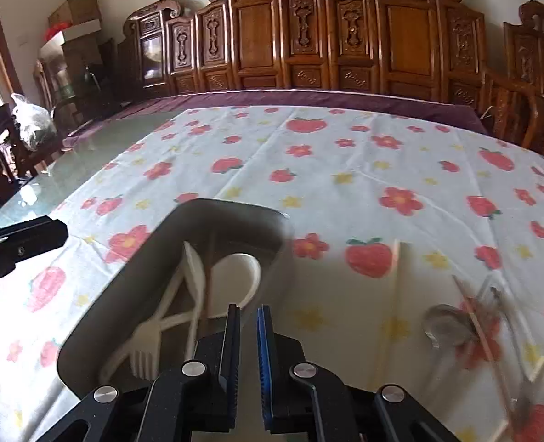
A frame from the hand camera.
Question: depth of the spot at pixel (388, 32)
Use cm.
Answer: That's 91.6 centimeters.

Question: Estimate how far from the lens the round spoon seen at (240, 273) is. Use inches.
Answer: 9.1 inches or so.

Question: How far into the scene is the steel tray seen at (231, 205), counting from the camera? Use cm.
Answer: Roughly 26.3 centimeters from the viewpoint.

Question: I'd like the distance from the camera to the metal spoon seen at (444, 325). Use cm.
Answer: Close to 19.0 centimeters.

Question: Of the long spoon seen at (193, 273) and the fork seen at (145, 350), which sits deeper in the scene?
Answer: It would be the long spoon.

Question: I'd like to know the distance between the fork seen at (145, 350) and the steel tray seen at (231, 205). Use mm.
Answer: About 149 millimeters apart.

